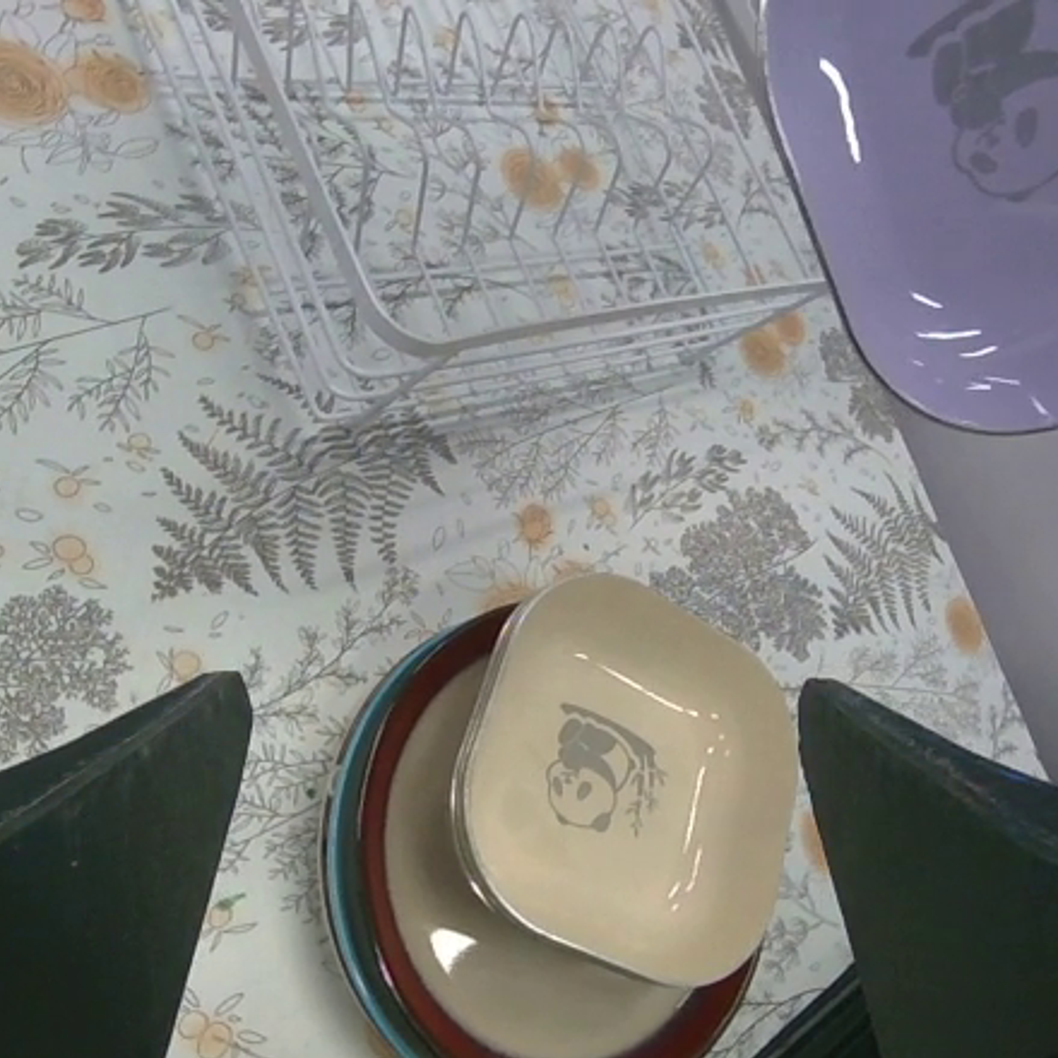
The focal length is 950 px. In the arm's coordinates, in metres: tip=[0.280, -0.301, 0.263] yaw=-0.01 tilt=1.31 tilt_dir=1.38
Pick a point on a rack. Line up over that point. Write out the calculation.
Rack: pixel (477, 203)
Where the gripper would land: (148, 841)
Offset right in the image ~ 0.116 m
Offset up in the image ~ 0.339 m
Image right, in the arm's axes = (cos(yaw), sin(yaw)) = (cos(-0.01), sin(-0.01)) = (1.000, -0.010)
Image up, in the arm's axes = (-sin(yaw), cos(yaw)) = (0.010, 1.000)
Move = offset right * image right + offset up * image up = 0.116 * (1.000, -0.010) + 0.339 * (0.010, 1.000) = (0.119, 0.338) m
New position = tip + move = (0.280, -0.301) + (0.119, 0.338) = (0.399, 0.037) m
Distance to move = sqrt(0.119**2 + 0.338**2) = 0.358 m
Lined up before the move (within 0.02 m)? 0.358 >= 0.02, so no
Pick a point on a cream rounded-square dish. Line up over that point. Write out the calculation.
Cream rounded-square dish: pixel (626, 782)
Where the gripper would land: (148, 841)
Offset right in the image ~ 0.177 m
Offset up in the image ~ 0.032 m
Image right, in the arm's axes = (cos(yaw), sin(yaw)) = (cos(-0.01), sin(-0.01)) = (1.000, -0.010)
Image up, in the arm's axes = (-sin(yaw), cos(yaw)) = (0.010, 1.000)
Move = offset right * image right + offset up * image up = 0.177 * (1.000, -0.010) + 0.032 * (0.010, 1.000) = (0.177, 0.030) m
New position = tip + move = (0.280, -0.301) + (0.177, 0.030) = (0.457, -0.271) m
Distance to move = sqrt(0.177**2 + 0.030**2) = 0.180 m
Lined up before the move (within 0.02 m)? 0.180 >= 0.02, so no
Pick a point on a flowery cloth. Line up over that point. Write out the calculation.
Flowery cloth: pixel (37, 407)
Where the gripper would land: (148, 841)
Offset right in the image ~ -0.065 m
Offset up in the image ~ 0.154 m
Image right, in the arm's axes = (cos(yaw), sin(yaw)) = (cos(-0.01), sin(-0.01)) = (1.000, -0.010)
Image up, in the arm's axes = (-sin(yaw), cos(yaw)) = (0.010, 1.000)
Move = offset right * image right + offset up * image up = -0.065 * (1.000, -0.010) + 0.154 * (0.010, 1.000) = (-0.063, 0.155) m
New position = tip + move = (0.280, -0.301) + (-0.063, 0.155) = (0.217, -0.146) m
Distance to move = sqrt((-0.063)**2 + 0.155**2) = 0.167 m
Lined up before the move (within 0.02 m)? 0.167 >= 0.02, so no
